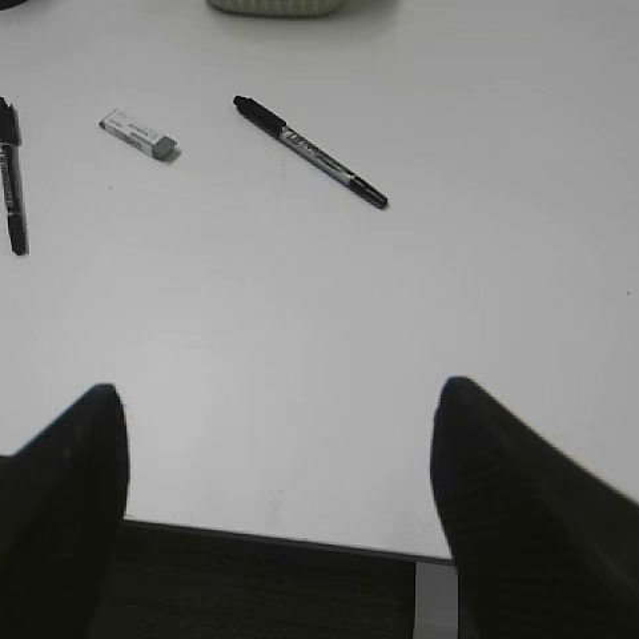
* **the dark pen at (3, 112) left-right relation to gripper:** left
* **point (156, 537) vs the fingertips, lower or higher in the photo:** lower
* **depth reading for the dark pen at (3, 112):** 0.47 m
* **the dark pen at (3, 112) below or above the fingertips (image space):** above
